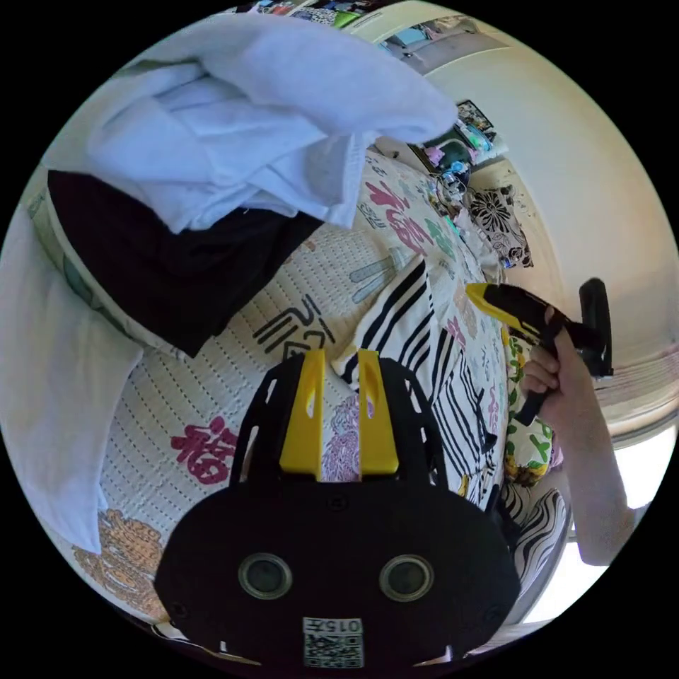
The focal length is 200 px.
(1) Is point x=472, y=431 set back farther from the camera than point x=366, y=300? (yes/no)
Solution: Yes
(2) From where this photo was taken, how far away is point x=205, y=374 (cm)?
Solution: 12.4 cm
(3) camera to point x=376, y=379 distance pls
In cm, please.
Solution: 9.5 cm
